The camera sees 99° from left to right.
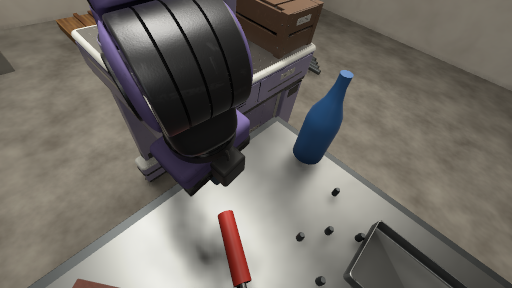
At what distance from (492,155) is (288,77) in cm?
237.9

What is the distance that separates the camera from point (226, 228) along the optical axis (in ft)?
1.510

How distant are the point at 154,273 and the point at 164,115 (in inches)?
16.89

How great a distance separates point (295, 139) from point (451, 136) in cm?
227.0

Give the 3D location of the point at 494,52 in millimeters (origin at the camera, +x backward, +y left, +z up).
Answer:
(-2783, -3008, 1154)

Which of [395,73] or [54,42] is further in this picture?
[395,73]

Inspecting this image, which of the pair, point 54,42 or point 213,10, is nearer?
point 213,10

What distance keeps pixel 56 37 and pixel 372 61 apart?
368.6 centimetres

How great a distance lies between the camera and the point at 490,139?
216.9cm

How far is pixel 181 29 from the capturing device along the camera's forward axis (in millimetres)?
113

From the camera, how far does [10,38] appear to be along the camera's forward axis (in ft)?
7.336

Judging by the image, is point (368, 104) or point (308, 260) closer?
point (308, 260)

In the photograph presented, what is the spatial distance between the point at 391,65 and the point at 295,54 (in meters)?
2.711

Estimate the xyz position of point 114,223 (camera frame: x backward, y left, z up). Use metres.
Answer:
(-1.263, 0.810, -0.455)

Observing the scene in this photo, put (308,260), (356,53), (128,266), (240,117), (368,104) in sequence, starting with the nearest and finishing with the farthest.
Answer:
(240,117) < (128,266) < (308,260) < (368,104) < (356,53)

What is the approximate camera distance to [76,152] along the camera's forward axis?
151.8 cm

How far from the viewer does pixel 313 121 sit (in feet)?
1.740

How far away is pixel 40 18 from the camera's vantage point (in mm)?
2469

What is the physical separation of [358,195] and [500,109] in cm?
324.3

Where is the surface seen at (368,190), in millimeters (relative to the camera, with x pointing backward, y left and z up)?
(-604, -308, -127)

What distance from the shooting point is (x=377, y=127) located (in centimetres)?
207.2

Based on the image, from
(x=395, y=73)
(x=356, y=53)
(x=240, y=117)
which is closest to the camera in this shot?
(x=240, y=117)

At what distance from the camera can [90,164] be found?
1474 millimetres
